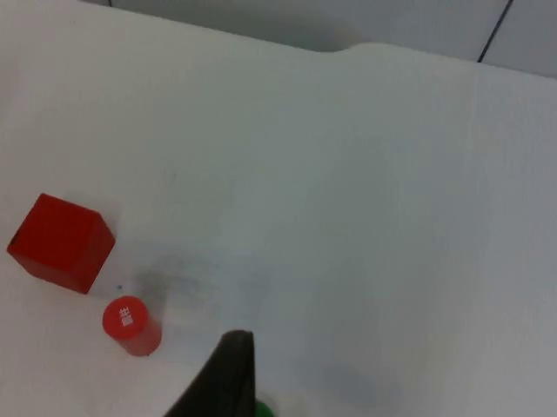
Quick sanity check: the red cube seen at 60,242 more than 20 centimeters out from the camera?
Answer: Yes
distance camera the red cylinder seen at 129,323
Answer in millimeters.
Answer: 343 millimeters
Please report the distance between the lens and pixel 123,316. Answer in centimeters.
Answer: 34.4 centimeters
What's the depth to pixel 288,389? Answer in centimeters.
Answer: 38.9 centimeters
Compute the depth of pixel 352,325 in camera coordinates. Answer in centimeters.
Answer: 41.5 centimeters
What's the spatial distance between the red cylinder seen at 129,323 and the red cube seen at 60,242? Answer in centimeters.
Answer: 8.3 centimeters
